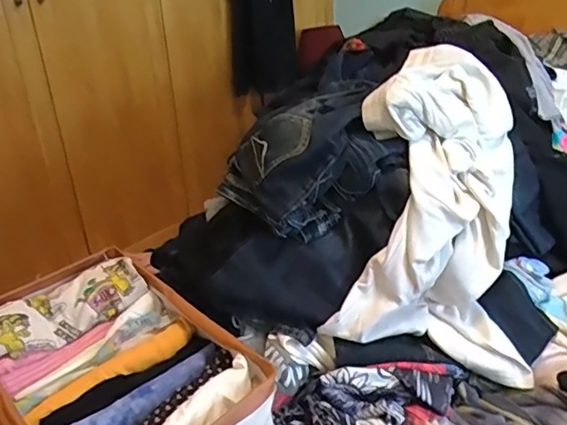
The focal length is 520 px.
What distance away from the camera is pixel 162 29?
1.679 m

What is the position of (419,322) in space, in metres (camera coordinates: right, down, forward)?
(0.222, 0.179, 0.840)

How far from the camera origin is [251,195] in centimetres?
87.6

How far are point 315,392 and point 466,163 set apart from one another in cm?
44.1

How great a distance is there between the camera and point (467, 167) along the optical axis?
839 millimetres

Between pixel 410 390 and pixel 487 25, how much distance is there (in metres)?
0.691

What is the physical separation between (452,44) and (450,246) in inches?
15.64

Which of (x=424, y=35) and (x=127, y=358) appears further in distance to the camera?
(x=424, y=35)

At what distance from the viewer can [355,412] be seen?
78.2 cm

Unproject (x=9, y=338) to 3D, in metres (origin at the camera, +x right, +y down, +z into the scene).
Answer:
(-0.418, 0.192, 0.805)

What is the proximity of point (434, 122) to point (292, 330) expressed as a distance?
0.406m

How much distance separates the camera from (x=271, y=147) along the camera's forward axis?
2.855 feet

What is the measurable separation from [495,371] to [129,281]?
24.87 inches

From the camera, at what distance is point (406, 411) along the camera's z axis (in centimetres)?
76.3

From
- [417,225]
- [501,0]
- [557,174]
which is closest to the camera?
[417,225]

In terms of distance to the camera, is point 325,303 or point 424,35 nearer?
point 325,303

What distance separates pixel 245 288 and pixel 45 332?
330 millimetres

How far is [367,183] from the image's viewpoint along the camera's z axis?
2.705 ft

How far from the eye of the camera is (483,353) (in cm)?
84.3

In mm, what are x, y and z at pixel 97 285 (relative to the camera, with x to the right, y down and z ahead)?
(-320, 125, 905)

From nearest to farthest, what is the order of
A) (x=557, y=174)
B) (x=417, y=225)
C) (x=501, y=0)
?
(x=417, y=225), (x=557, y=174), (x=501, y=0)

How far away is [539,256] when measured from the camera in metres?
1.004

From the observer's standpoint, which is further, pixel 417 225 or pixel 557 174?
pixel 557 174
